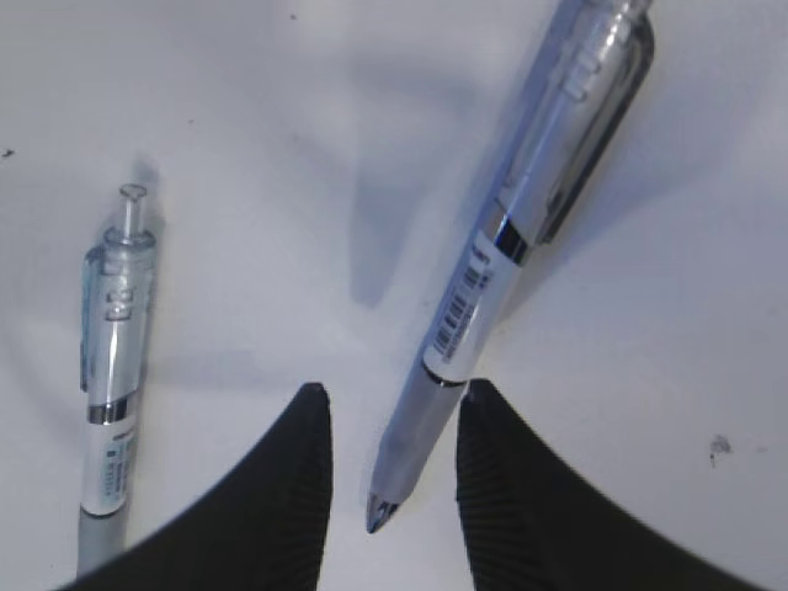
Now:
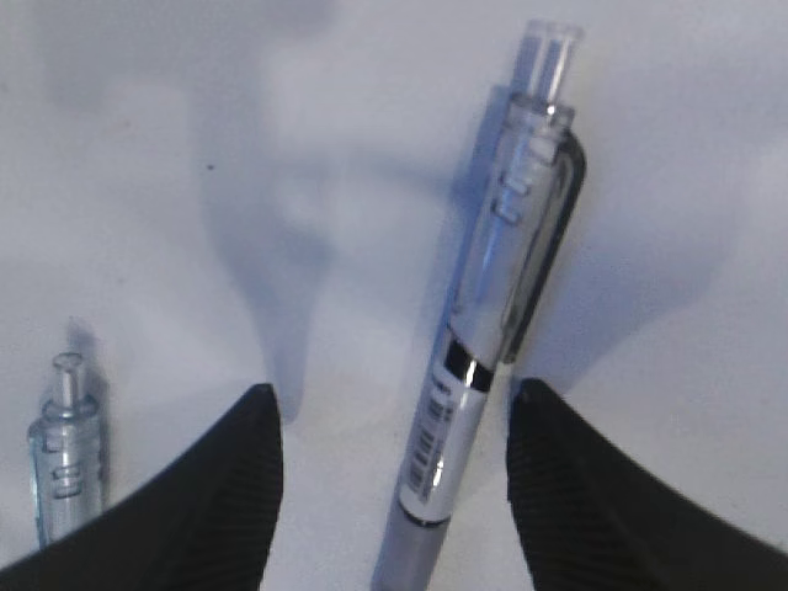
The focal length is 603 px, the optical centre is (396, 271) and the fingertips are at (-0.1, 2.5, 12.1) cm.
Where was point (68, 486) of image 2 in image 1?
[119, 311]
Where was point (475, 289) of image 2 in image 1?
[529, 165]
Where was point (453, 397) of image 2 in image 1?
[491, 265]
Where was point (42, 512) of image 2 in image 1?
[90, 335]
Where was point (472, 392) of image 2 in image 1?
[509, 263]
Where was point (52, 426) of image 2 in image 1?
[111, 250]
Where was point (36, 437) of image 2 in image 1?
[94, 262]
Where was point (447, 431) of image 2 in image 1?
[480, 298]
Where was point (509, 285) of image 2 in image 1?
[562, 163]
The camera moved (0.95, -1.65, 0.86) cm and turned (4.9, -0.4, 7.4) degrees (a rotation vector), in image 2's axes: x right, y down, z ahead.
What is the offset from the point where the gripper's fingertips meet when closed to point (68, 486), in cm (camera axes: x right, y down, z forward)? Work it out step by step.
Same point in image 1: (119, 311)
Lens distortion: small
Corrected for the turn = (119, 311) rotated by (-4.9, 0.4, -7.4) degrees = (132, 398)
Parallax in y = 398 - 486 = -88 px
Pixels from centre = 398 - 271 = 127 px
Depth = (focal length × move down - pixels from centre × move ahead) / parallax = (603 × (-1.65) - 127 × 0.86) / (-88) = (-994.95 - 109.22) / (-88) = -1104.17 / (-88) = 12.5 cm
Right of the camera = (x - centre x) × depth / focal length = (68 - 396) × 12.5 / 603 = -6.8 cm
Down from the camera = (y - centre y) × depth / focal length = (486 - 271) × 12.5 / 603 = 4.5 cm
From the fingertips = (right, down, depth) - fingertips = (-6.8, 4.5, 12.5) - (-0.1, 2.5, 12.1) = (-6.7, 2.0, 0.4) cm
Between the fingers? no
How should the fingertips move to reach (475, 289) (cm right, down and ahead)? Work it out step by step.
Same point in image 1: (529, 165)
Lens distortion: small
Corrected for the turn = (529, 165) rotated by (-4.9, 0.4, -7.4) degrees = (520, 201)
Parallax in y = 201 - 289 = -88 px
Pixels from centre = 201 - 271 = -70 px
Depth = (focal length × move down - pixels from centre × move ahead) / parallax = (603 × (-1.65) - (-70) × 0.86) / (-88) = (-994.95 - (-60.2)) / (-88) = -934.75 / (-88) = 10.6 cm
Right of the camera = (x - centre x) × depth / focal length = (475 - 396) × 10.6 / 603 = 1.4 cm
Down from the camera = (y - centre y) × depth / focal length = (289 - 271) × 10.6 / 603 = 0.3 cm
From the fingertips = (right, down, depth) - fingertips = (1.4, 0.3, 10.6) - (-0.1, 2.5, 12.1) = (1.5, -2.2, -1.5) cm
Between the fingers? no
